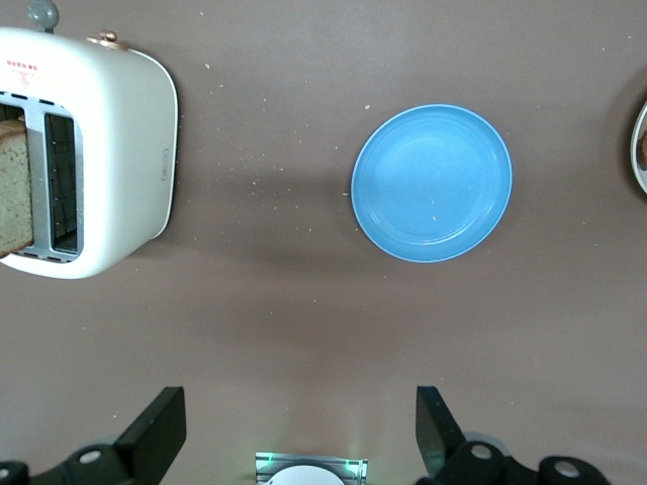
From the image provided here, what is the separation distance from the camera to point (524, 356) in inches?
23.48

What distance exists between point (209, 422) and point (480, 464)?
2.129 ft

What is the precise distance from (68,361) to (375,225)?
528mm

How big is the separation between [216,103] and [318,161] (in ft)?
0.47

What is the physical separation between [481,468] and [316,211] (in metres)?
0.44

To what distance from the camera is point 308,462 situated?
2.230 feet

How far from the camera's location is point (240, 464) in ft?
2.25

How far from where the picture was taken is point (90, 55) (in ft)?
1.09

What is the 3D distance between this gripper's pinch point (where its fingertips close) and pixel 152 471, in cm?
6.2

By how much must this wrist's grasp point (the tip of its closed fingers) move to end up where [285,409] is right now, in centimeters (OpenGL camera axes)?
(-5.7, -20.5, -47.7)

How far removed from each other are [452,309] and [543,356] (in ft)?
0.55

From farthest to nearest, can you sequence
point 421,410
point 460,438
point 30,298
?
point 30,298 → point 421,410 → point 460,438

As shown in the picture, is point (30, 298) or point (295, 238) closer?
point (295, 238)

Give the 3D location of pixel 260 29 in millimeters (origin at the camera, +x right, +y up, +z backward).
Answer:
(-77, 250, -449)

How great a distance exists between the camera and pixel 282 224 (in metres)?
0.53

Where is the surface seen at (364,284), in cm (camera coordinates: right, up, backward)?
(5.4, -5.4, -55.9)

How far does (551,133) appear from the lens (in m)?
0.48

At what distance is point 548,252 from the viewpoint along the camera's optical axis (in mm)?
538

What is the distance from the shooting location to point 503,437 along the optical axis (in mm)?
652

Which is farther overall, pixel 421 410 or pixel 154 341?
pixel 154 341

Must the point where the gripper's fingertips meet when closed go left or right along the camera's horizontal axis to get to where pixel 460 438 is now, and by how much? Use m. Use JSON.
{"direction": "right", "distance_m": 0.050}

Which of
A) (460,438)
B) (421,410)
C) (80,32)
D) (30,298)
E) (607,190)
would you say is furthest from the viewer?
(30,298)

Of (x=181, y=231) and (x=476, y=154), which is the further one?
(x=181, y=231)

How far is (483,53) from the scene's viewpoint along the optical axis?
17.86 inches

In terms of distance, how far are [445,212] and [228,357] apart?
1.271ft

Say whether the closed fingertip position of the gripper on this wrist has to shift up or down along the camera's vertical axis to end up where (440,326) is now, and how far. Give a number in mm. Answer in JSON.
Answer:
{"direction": "down", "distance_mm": 57}

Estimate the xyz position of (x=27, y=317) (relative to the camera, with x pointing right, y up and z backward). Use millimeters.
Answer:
(-453, -108, -589)
